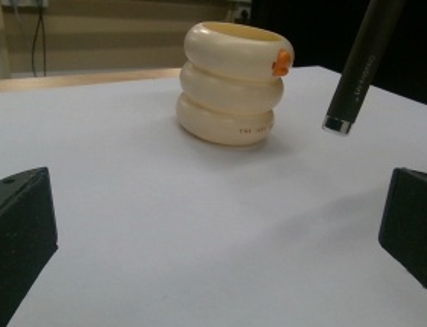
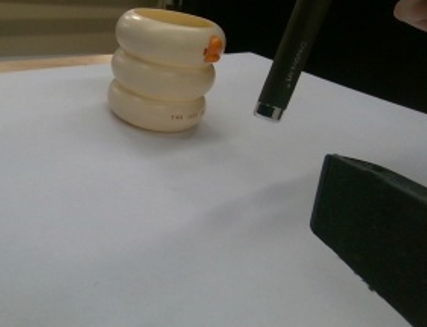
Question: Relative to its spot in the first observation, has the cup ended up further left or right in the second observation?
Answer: Left.

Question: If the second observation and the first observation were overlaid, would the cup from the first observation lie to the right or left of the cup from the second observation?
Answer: Right.

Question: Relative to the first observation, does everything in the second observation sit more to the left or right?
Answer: Left.

